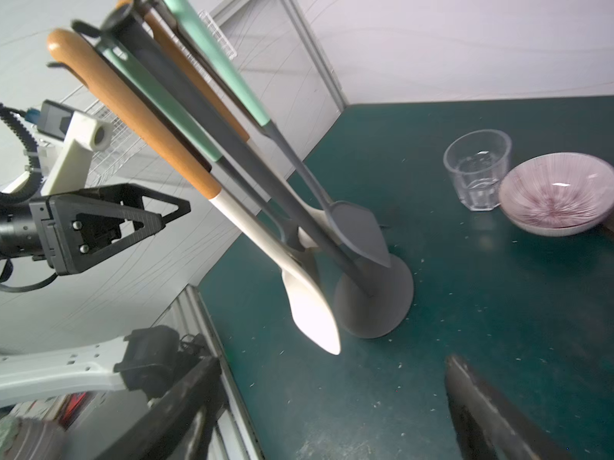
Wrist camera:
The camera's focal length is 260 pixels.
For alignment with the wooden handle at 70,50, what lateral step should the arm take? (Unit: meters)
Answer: left 0.149
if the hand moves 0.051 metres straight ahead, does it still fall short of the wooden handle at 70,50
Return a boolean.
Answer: True
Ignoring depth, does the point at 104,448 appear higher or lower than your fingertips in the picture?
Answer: Lower
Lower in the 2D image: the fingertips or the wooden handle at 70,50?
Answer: The fingertips
